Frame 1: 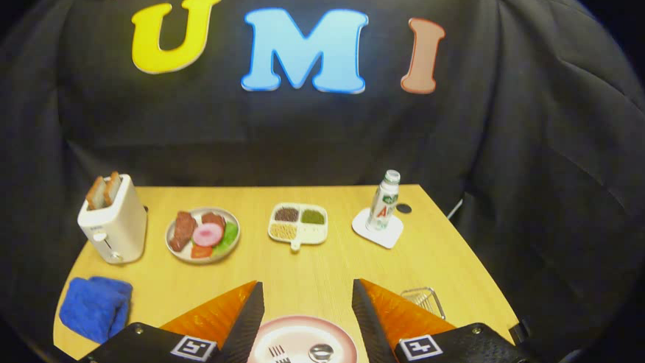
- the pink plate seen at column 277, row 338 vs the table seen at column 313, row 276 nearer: The pink plate.
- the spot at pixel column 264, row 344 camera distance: 317 mm.
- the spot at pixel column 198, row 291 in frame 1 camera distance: 416 mm.
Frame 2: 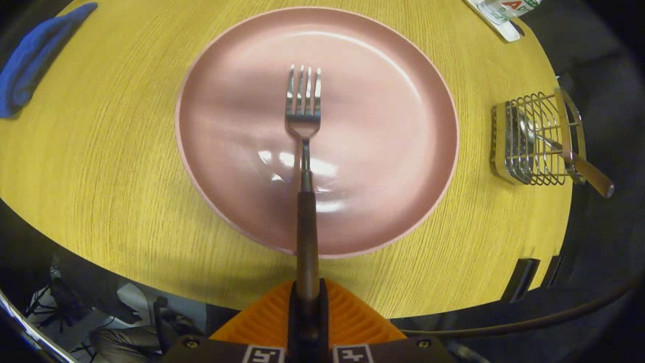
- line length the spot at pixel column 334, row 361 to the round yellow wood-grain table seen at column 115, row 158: 204 mm.
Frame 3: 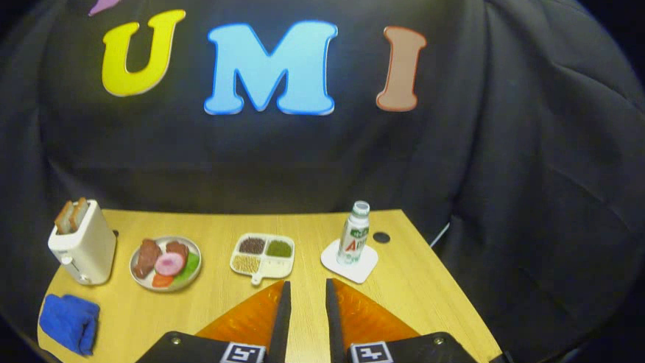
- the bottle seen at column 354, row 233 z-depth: 542 mm.
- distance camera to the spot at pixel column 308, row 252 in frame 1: 578 mm.
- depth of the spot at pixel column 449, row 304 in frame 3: 467 mm.
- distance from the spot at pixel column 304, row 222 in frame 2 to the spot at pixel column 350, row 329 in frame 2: 70 mm.
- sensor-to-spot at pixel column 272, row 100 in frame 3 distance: 595 mm.
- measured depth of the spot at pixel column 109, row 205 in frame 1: 380 mm.
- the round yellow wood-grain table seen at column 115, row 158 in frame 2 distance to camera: 136 mm.
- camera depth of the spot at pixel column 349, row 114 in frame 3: 656 mm.
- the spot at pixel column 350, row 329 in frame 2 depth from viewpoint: 83 mm.
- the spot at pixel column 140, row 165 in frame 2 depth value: 142 mm.
